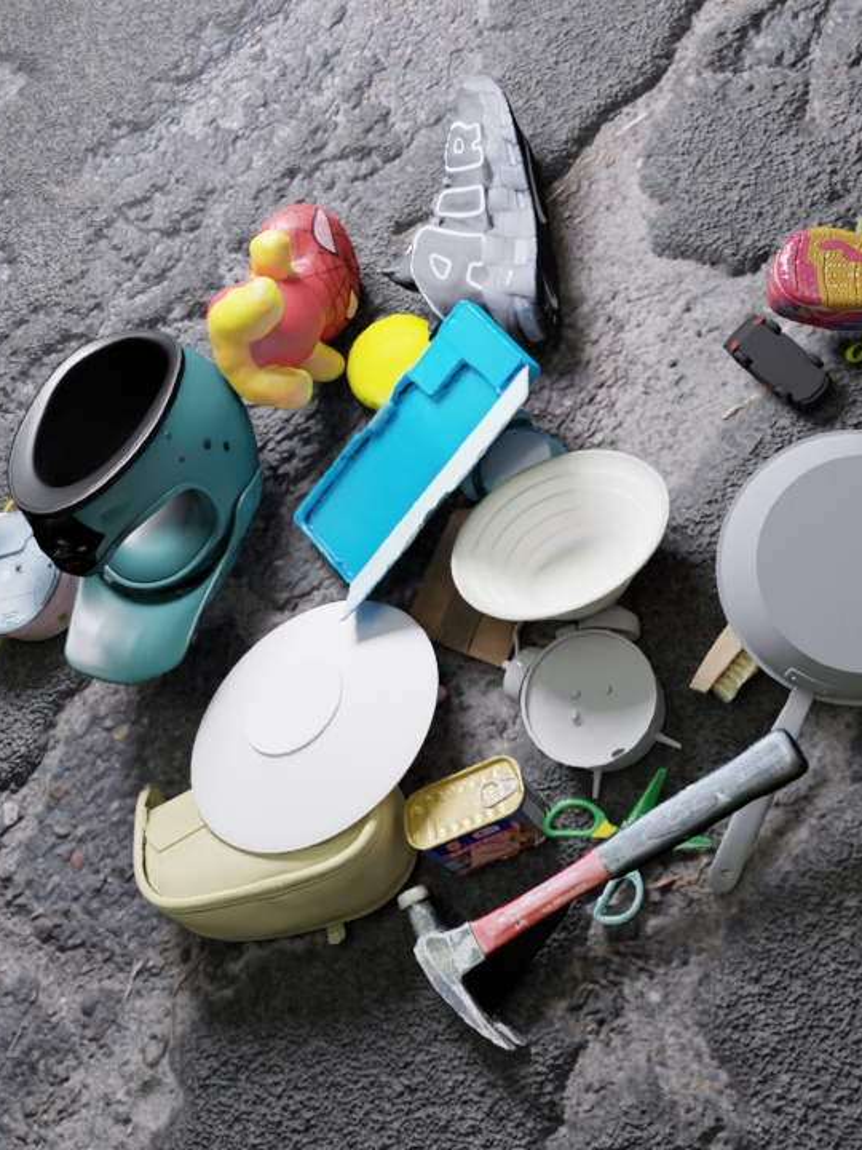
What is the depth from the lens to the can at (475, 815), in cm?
111.9
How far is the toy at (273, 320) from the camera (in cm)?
128.1
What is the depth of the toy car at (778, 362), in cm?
116.6
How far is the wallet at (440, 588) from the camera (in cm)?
120.6
